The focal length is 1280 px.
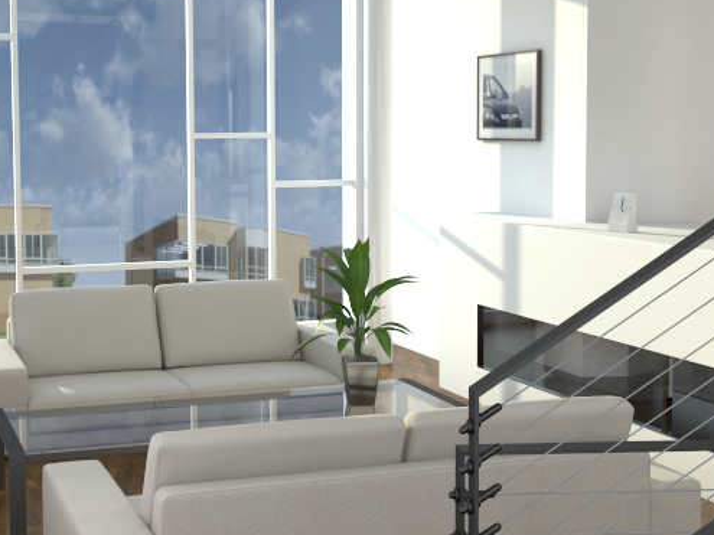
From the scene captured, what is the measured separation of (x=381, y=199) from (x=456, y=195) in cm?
39

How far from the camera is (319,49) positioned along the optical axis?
7655 mm

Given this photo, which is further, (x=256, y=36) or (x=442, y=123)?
(x=256, y=36)

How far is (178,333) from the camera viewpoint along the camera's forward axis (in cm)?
558

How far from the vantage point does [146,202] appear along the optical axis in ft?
24.1

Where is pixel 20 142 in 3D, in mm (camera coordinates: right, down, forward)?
(-1877, -700, 7021)

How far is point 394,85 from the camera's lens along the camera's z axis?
288 inches

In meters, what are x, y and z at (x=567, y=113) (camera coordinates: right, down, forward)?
(0.92, -0.68, 5.67)

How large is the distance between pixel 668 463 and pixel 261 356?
1.88m

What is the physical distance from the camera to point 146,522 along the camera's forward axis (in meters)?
3.01

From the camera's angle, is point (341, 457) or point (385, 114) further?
point (385, 114)

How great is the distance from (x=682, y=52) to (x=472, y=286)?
1375 mm

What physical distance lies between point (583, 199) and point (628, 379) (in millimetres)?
1027

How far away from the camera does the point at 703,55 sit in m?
5.57

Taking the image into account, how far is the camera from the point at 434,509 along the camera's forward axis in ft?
10.2

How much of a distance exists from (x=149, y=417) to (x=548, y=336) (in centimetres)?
245

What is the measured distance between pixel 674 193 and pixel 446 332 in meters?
1.26

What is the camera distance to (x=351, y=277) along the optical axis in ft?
14.7

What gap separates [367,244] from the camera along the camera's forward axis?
448 cm

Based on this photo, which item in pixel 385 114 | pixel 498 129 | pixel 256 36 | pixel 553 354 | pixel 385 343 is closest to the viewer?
pixel 385 343

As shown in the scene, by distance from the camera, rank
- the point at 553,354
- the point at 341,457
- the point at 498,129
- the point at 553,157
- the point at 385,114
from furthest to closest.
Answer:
the point at 385,114 > the point at 498,129 > the point at 553,157 > the point at 553,354 > the point at 341,457

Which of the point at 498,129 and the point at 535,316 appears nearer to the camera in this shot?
the point at 535,316

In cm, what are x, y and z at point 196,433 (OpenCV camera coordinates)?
(-37, 38, 296)
